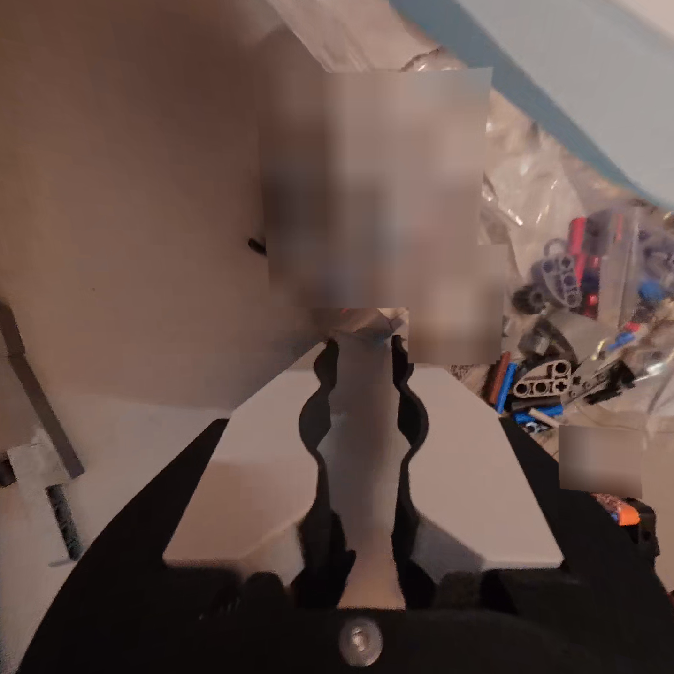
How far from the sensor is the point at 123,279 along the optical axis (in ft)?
0.499

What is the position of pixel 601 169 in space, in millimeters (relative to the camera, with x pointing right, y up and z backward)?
(37, 23, -53)

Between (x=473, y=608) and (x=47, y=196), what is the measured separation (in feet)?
0.594

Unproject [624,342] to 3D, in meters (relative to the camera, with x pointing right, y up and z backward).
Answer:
(0.131, -0.004, -0.161)

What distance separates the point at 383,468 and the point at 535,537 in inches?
4.06

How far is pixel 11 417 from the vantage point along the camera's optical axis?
0.142 meters

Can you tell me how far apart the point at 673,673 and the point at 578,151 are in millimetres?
70

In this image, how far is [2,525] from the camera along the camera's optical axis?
146mm

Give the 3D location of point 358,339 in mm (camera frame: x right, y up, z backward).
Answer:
(11, -3, -159)

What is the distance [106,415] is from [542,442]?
18.5cm

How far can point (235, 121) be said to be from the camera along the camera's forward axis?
0.156 m

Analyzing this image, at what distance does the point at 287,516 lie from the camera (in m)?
0.067

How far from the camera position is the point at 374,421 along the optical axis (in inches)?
6.28

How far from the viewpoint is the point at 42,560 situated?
0.482 feet

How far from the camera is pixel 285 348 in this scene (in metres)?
0.157

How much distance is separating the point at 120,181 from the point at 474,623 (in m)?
0.172

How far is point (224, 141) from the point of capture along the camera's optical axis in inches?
6.14
